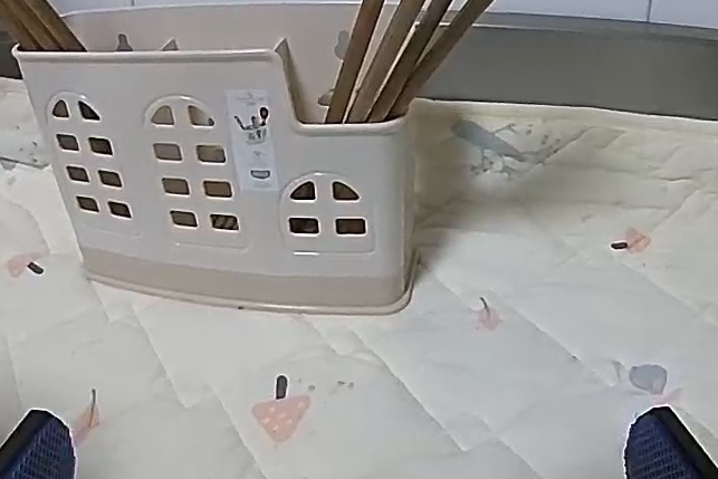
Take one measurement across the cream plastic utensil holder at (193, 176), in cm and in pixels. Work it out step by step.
True size ≈ 15.3 cm
Edges: (214, 9), (214, 303)
Apparent size = 303 - 9 = 294 px
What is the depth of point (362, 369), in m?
0.316
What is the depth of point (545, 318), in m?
0.338
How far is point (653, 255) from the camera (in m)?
0.369
